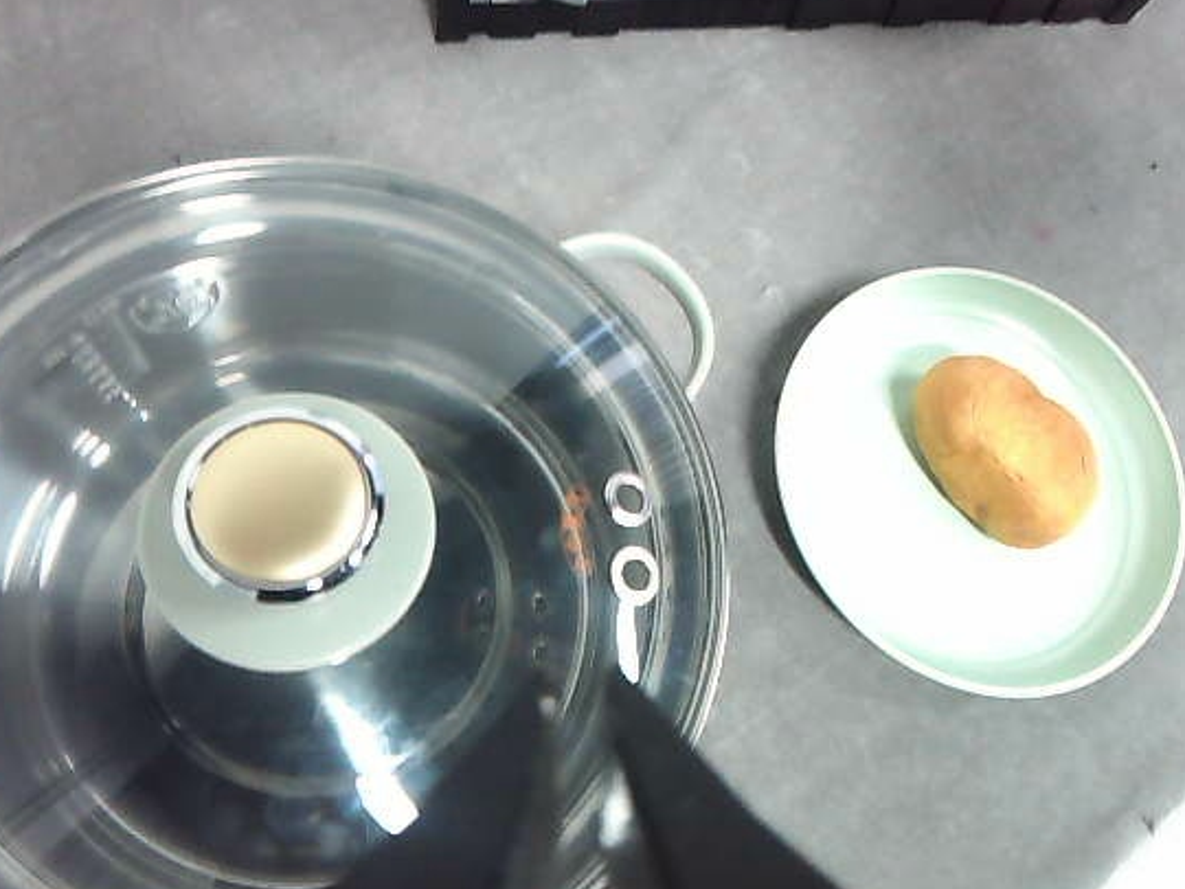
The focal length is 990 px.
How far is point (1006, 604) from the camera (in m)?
0.468
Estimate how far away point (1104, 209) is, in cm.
54.9
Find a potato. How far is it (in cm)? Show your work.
Pixel: (1012, 457)
Edge pixels: (922, 378), (1079, 519)
Apparent span = √((1079 - 922)² + (519 - 378)²) = 211 px
Real span ≈ 9.2 cm
Depth = focal length × real span / apparent span = 990 × 9.2 / 211 = 43.2 cm
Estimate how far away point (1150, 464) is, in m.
0.498
